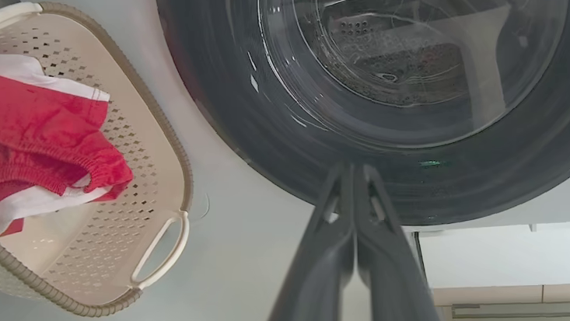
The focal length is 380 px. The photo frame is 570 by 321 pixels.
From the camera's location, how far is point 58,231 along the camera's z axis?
50.4 cm

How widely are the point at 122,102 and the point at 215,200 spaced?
0.180 metres

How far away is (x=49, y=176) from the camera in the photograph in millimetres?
353

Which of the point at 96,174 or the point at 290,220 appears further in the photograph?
the point at 290,220

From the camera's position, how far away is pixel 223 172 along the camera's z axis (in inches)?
20.59

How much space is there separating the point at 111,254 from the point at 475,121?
0.419 metres

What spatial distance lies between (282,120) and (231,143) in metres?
0.060

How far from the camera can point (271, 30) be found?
395mm

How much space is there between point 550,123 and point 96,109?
448 millimetres

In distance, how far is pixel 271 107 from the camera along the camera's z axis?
40.1 centimetres

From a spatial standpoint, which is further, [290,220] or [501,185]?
[290,220]

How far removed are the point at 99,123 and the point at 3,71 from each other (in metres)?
0.094

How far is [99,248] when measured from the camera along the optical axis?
1.550ft

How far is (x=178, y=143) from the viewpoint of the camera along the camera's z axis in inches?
19.82

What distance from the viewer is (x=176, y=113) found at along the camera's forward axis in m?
0.479

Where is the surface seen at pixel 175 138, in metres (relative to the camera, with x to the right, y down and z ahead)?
(-0.134, -0.027, 0.500)

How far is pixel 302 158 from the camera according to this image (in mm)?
410

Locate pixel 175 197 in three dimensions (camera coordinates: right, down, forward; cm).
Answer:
(-13.1, 4.4, 50.3)

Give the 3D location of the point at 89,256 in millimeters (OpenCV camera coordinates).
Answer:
(-210, 104, 467)

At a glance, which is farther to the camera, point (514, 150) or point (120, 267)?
point (120, 267)

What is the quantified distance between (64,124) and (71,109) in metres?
0.037
